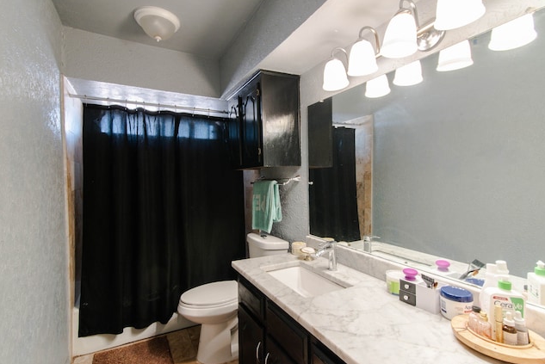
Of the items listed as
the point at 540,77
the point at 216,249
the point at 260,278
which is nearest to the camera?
the point at 540,77

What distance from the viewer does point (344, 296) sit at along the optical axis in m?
1.02

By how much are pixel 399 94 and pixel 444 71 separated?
0.20 meters

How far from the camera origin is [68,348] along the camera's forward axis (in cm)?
173

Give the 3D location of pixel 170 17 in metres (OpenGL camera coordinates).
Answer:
(-0.61, 0.99, -1.58)

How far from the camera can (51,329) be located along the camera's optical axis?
4.33 feet

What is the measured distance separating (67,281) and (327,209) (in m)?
1.74

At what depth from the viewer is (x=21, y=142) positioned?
3.28ft

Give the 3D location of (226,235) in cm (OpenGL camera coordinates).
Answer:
(-42, -49, -241)

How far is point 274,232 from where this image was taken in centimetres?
210

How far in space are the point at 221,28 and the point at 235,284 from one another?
1.89 metres

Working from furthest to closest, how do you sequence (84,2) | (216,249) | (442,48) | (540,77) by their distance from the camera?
1. (216,249)
2. (84,2)
3. (442,48)
4. (540,77)

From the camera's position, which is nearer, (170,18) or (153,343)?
(170,18)

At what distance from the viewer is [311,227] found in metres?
1.72

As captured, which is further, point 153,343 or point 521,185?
point 153,343

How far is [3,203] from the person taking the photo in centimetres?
84

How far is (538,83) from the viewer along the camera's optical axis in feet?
2.56

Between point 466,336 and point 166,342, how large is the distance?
2152 millimetres

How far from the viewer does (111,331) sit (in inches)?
78.5

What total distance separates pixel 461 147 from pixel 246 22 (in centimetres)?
147

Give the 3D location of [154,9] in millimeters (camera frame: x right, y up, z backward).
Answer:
(-688, 1005, -1527)

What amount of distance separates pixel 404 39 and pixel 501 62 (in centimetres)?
32

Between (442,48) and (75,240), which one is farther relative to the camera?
(75,240)
